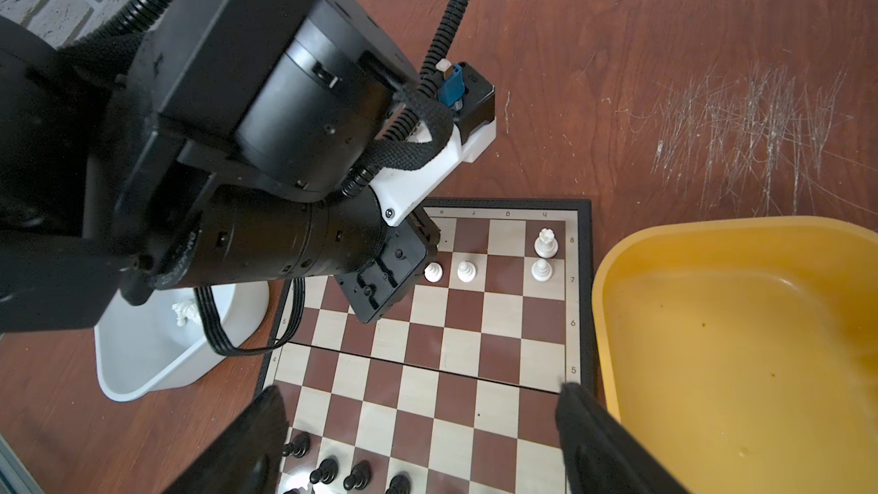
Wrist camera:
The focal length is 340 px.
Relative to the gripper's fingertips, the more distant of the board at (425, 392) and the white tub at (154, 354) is the white tub.
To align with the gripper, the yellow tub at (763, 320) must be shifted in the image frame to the left.
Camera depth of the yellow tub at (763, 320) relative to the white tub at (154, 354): closer.
